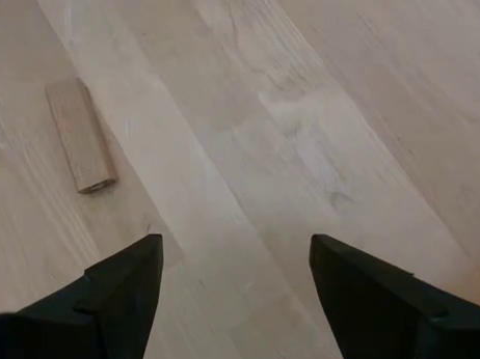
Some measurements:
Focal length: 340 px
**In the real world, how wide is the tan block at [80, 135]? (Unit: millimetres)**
27 millimetres.

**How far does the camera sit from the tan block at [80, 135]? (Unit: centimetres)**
22 centimetres.

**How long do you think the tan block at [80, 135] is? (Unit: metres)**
0.08 metres.

